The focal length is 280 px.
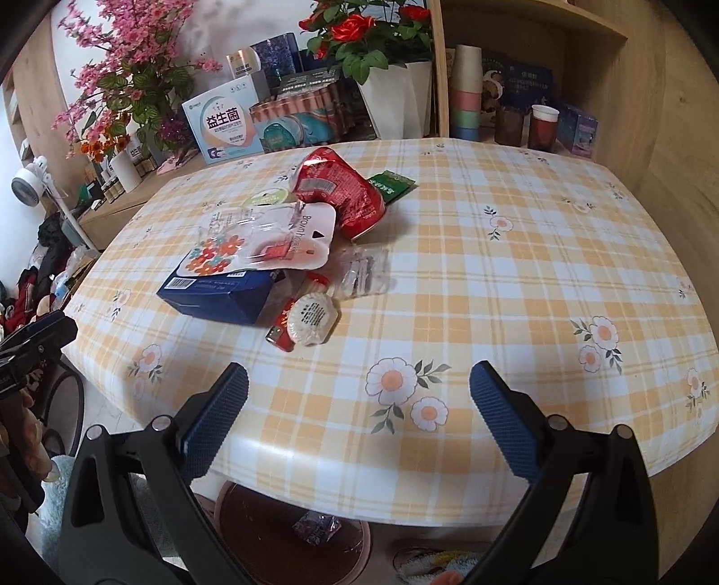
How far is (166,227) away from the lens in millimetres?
438

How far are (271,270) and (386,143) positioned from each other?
40.7cm

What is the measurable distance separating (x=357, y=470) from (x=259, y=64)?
0.914 meters

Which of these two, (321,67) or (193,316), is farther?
(321,67)

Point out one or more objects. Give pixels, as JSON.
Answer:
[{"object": "bin", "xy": [252, 531]}]

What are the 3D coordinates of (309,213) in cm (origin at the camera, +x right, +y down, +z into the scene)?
(-5.5, -8.2, 29.2)

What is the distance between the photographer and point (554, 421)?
61mm

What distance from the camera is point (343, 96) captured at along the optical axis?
0.566 metres

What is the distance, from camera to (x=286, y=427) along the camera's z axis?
0.619 feet

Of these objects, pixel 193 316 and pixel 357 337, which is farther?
pixel 193 316

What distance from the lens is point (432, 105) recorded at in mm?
513

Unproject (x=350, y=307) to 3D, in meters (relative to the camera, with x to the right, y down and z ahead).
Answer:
(-0.009, 0.017, 0.254)

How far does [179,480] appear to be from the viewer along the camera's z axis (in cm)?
4.3

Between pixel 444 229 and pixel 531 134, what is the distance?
0.434 metres

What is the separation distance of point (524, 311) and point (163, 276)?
0.460 m

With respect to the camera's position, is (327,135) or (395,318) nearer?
(395,318)

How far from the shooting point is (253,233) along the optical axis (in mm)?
272

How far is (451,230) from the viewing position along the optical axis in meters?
0.304
